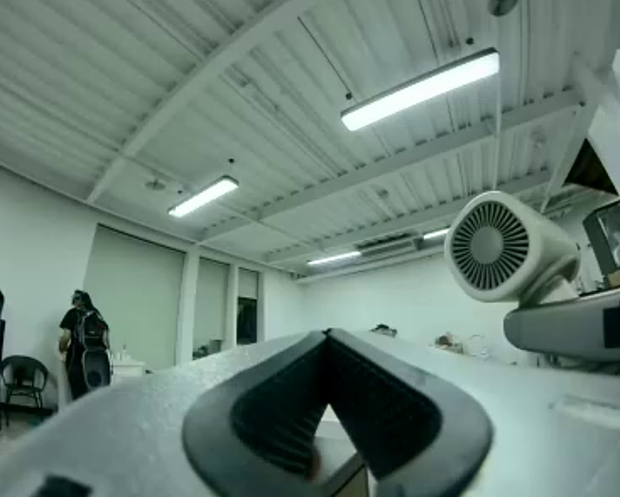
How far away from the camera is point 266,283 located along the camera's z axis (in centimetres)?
549.4

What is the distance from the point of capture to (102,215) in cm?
316.1

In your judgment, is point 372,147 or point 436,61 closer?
point 436,61

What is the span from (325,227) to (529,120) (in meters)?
3.295

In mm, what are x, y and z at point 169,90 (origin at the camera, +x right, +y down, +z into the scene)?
(-1154, -1238, 1664)

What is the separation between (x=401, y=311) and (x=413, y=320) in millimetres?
290

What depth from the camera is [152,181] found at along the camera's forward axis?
2.325 meters

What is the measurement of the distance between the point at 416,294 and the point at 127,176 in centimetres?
523.2

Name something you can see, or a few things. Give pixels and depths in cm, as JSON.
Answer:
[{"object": "hair dryer", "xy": [500, 247], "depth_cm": 14.4}]

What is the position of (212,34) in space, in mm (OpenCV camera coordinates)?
(-675, -1397, 1278)

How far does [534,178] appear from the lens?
9.643ft

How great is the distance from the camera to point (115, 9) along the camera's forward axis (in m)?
0.965

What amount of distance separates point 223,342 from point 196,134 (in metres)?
3.872

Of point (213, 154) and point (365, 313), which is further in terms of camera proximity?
point (365, 313)

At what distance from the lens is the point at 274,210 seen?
3.457 m

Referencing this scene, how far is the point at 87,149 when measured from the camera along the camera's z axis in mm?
2167

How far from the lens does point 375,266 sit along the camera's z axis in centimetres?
521.6

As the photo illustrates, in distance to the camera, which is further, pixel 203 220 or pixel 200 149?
pixel 203 220
